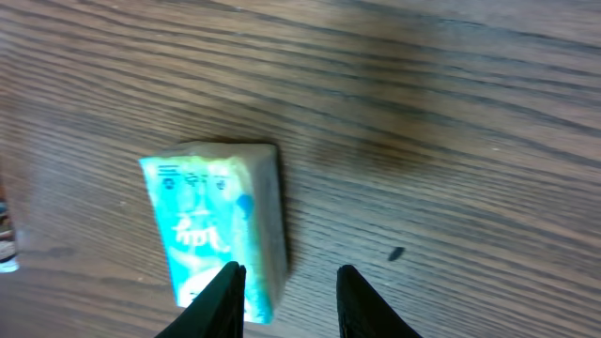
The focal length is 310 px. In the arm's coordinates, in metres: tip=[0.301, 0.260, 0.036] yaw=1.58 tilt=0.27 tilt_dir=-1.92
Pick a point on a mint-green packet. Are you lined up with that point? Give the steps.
Mint-green packet: pixel (211, 179)
Spot straight below the gripper: (322, 215)
Offset right in the picture ≈ -0.038 m
Offset up in the picture ≈ 0.022 m
Picture right, in the arm's axes = (cos(yaw), sin(yaw)) = (cos(1.58), sin(1.58)) = (-0.009, 1.000)
Picture up, in the arm's axes = (-sin(yaw), cos(yaw)) = (-1.000, -0.009)
Move = offset right · picture right + offset up · picture up = -0.038 · (-0.009, 1.000) + 0.022 · (-1.000, -0.009) = (-0.022, -0.038) m
Goal = tip + move = (0.301, 0.260) + (-0.022, -0.038) = (0.279, 0.222) m
Distance to move = √((-0.022)² + (-0.038)²) = 0.044 m
Lined up (within 0.02 m)? 0.044 ≥ 0.02, so no
